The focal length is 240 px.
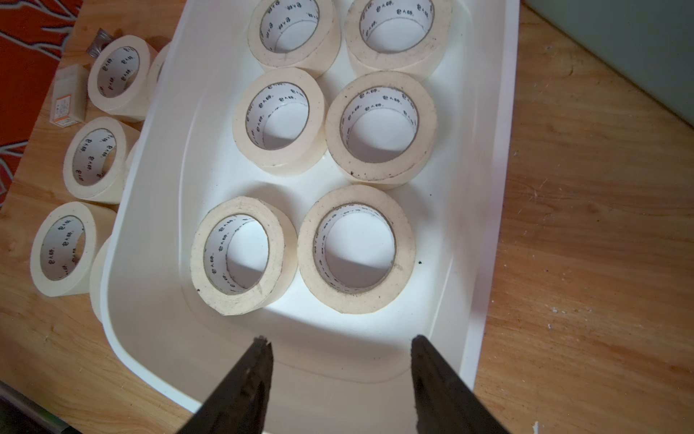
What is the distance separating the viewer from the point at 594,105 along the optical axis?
246mm

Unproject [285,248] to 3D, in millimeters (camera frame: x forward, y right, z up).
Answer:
(251, -56, -34)

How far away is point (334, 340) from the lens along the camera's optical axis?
253 mm

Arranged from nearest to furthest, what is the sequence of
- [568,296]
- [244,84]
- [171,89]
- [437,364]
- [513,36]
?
[437,364], [513,36], [568,296], [171,89], [244,84]

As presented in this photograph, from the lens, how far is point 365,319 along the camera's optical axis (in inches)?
9.95

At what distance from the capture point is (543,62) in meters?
0.265

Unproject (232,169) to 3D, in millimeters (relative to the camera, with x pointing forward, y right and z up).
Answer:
(329, -145, 54)

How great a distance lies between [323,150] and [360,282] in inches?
5.94

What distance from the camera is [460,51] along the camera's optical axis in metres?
0.282

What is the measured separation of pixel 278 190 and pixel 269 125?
0.090 m

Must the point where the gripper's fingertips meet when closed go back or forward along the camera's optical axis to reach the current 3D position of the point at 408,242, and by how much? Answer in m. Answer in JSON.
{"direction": "forward", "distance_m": 0.129}

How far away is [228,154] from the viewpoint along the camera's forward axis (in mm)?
335

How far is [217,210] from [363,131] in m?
0.193

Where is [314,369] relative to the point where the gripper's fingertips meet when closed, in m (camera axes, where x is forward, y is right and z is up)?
(0.150, -0.026, -0.097)

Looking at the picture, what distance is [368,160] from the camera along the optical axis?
28.6 cm

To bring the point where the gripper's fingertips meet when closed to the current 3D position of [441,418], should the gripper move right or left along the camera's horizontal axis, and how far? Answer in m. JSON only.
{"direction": "right", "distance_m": 0.029}

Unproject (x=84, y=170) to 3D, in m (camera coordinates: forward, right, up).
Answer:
(0.371, -0.390, 0.059)

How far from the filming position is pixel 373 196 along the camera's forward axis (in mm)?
240

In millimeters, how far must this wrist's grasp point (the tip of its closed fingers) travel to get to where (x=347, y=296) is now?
133

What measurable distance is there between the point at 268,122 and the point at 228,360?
0.877ft

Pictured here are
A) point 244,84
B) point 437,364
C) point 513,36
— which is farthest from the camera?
point 244,84

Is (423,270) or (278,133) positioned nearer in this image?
(423,270)

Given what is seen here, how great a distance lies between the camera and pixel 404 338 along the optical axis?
9.53 inches

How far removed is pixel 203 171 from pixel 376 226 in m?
0.239

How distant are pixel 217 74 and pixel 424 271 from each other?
1.183 ft

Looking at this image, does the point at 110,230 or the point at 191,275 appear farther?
the point at 110,230

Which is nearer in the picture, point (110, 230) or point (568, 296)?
point (568, 296)
